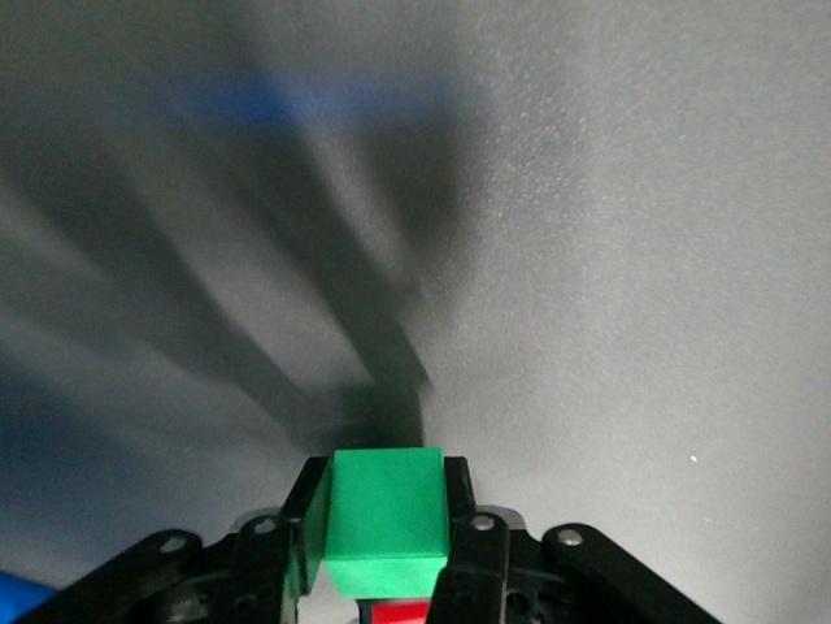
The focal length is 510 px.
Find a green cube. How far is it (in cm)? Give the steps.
Position in the image: (387, 540)
Endpoints: (386, 450), (386, 597)
Size in the image = 597 - 450 = 147 px
True size ~ 4.2 cm
Distance from the camera = focal length * true size / size in the image = 510 * 4.2 / 147 = 14.6 cm
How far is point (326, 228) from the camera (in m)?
0.116
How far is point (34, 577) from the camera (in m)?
0.230
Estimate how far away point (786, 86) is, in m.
0.101
